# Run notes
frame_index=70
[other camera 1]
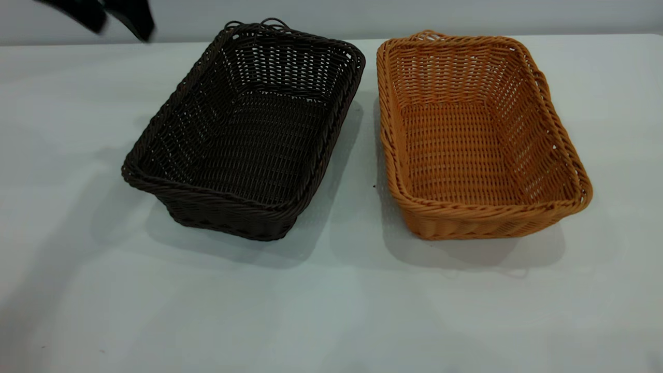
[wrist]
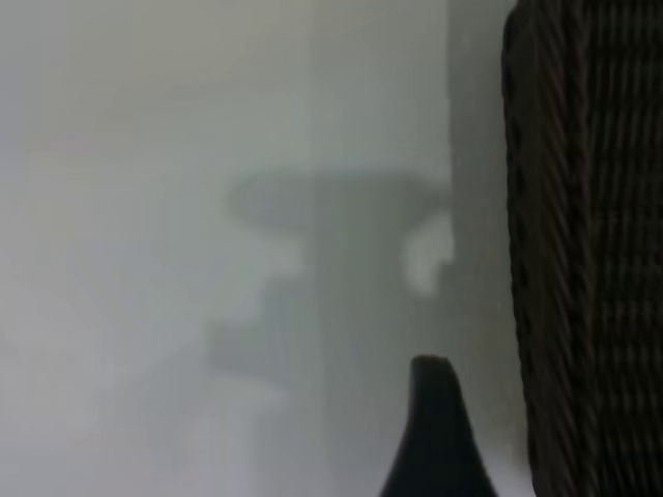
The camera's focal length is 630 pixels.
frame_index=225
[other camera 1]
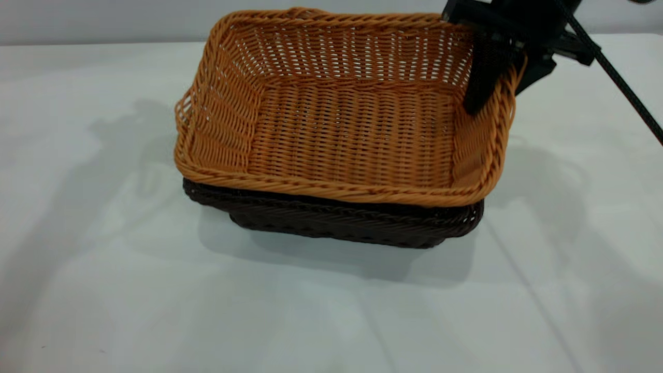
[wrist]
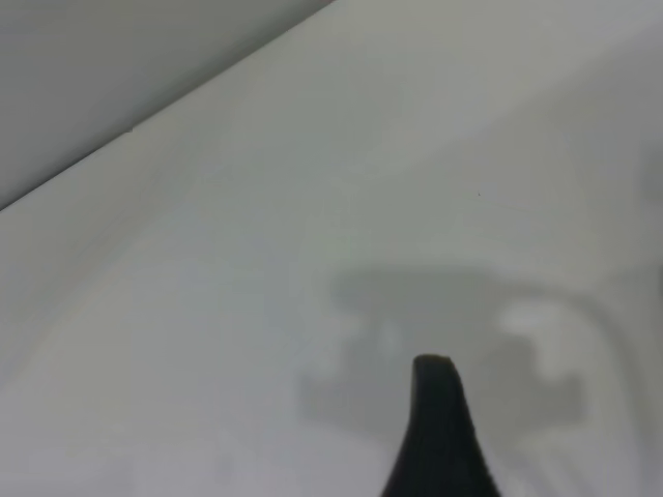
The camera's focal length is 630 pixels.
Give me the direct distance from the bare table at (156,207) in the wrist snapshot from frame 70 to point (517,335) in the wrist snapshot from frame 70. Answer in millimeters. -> 171
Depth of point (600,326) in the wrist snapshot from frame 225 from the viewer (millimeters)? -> 343
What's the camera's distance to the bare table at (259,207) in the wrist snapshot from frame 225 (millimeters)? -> 386
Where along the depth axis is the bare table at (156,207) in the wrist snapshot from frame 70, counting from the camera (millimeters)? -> 287
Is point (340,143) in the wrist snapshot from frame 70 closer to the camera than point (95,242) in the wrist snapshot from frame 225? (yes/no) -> Yes
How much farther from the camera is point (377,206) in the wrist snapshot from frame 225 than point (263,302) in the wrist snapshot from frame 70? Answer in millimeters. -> 87
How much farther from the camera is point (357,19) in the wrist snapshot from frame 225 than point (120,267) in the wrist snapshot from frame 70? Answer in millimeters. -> 106
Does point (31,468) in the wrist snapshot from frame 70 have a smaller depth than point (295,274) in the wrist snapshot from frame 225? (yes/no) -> Yes
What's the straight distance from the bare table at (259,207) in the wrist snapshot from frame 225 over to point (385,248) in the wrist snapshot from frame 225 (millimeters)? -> 81
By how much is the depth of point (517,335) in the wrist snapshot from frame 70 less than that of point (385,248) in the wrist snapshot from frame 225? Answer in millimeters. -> 87
